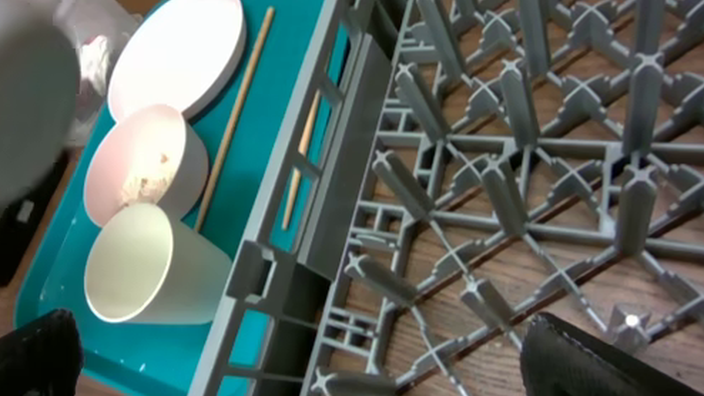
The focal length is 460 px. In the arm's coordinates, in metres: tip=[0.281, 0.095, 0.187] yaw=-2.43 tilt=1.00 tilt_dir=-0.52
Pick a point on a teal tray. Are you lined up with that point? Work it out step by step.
Teal tray: pixel (140, 355)
Going straight down, the gripper lands at: (464, 383)
Gap right in the picture ≈ -0.247 m
Gap up in the picture ≈ 0.026 m
Picture right, in the arm's axes = (cos(yaw), sin(yaw)) = (cos(-2.43), sin(-2.43)) = (-0.757, -0.653)
Picture up, in the arm's axes = (-sin(yaw), cos(yaw)) = (0.653, -0.757)
Move = gap right × picture right + gap up × picture up = -0.247 × (-0.757, -0.653) + 0.026 × (0.653, -0.757) = (0.204, 0.142) m
Goal = tip + move = (0.281, 0.095) + (0.204, 0.142) = (0.485, 0.237) m
Length of the move = √(0.204² + 0.142²) = 0.249 m
Lined up (within 0.02 m)? 0.249 ≥ 0.02, so no
